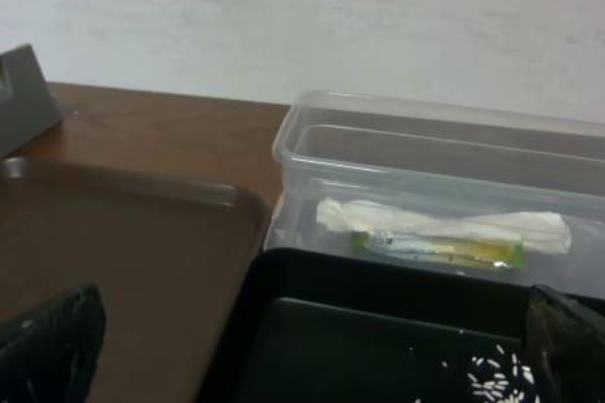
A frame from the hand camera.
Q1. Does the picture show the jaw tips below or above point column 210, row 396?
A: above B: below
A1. A: above

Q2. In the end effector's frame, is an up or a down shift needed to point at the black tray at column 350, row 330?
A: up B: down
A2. B: down

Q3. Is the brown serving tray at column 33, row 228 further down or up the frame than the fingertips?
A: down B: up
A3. B: up

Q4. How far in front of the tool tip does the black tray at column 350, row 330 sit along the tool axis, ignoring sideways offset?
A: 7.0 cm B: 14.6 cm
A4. B: 14.6 cm

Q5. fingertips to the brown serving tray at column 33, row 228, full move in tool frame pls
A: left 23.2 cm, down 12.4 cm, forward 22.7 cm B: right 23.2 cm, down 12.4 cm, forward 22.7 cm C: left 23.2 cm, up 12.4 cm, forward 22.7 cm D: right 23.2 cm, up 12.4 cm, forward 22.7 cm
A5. A: left 23.2 cm, down 12.4 cm, forward 22.7 cm

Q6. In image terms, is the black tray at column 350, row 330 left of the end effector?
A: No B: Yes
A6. A: No

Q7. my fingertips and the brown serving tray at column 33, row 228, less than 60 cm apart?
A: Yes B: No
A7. A: Yes

